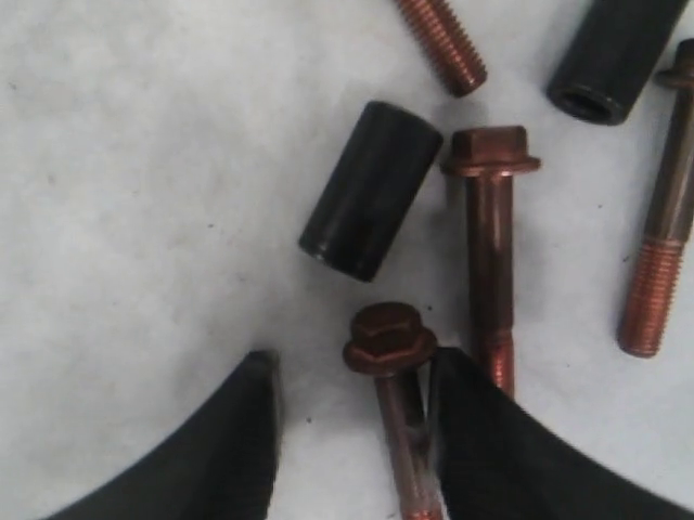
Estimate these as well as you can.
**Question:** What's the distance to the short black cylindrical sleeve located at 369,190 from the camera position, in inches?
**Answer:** Roughly 4.0in.

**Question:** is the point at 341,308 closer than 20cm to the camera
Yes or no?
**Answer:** yes

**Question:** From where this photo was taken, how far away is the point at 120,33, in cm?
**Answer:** The depth is 10.1cm.

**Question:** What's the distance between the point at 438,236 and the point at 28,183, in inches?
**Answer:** Close to 3.3in.

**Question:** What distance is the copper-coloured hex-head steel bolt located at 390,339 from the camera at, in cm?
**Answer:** Maybe 11.1cm.

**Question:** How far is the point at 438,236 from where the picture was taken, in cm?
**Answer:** About 12.0cm.

